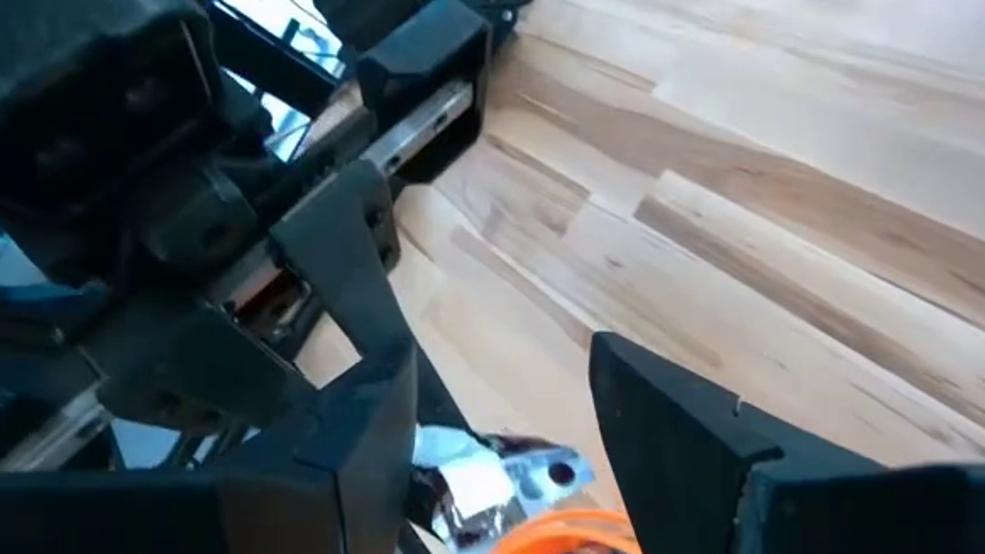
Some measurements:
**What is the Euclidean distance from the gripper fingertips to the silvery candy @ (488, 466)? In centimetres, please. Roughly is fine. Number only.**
2

